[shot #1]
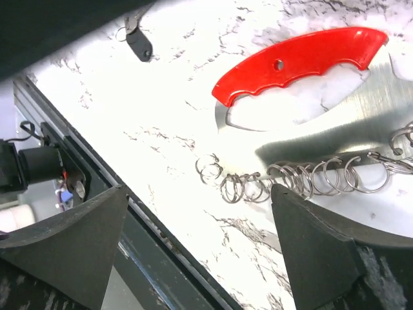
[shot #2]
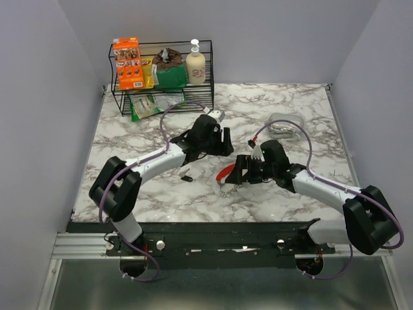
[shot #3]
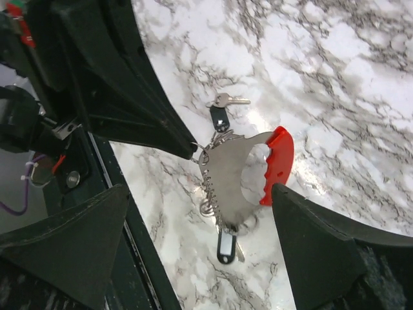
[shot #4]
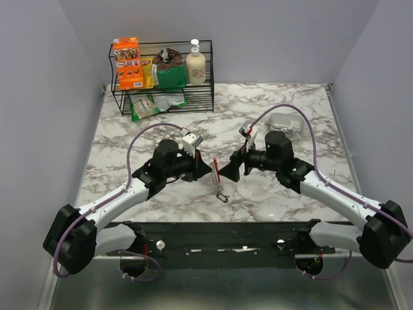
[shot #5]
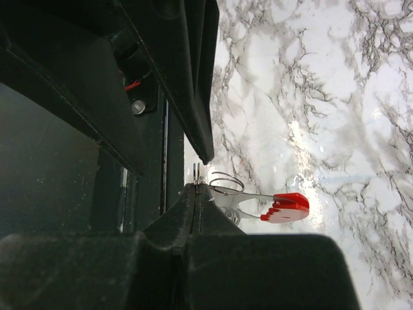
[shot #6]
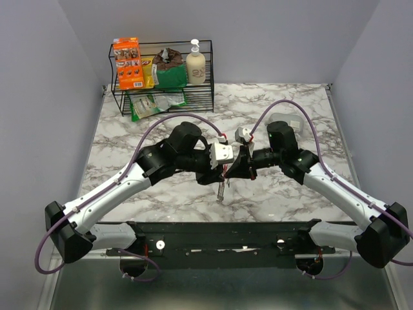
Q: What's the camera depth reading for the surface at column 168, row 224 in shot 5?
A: Approximately 8.7 cm.
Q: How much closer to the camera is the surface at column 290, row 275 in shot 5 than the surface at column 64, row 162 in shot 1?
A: 41.6 cm.
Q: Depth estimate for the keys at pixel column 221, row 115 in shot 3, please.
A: Approximately 35.7 cm.
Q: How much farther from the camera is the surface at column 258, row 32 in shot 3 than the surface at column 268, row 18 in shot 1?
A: 20.2 cm.
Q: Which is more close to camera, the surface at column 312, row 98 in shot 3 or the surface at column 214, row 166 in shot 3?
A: The surface at column 214, row 166 in shot 3.
